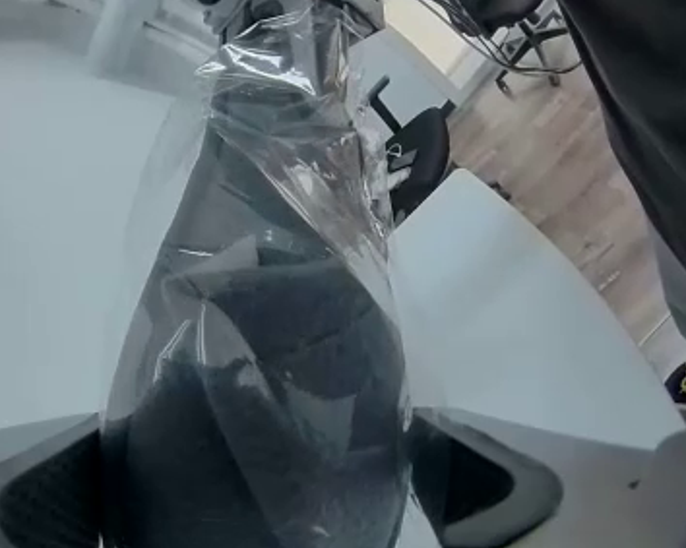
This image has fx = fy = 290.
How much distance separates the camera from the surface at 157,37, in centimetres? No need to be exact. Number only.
125
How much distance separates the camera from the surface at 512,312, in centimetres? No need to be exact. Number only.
31
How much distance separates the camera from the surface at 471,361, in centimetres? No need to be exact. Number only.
32
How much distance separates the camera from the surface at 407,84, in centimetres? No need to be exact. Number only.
195
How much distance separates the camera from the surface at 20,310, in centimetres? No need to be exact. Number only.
31
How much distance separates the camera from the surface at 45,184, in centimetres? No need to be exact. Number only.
48
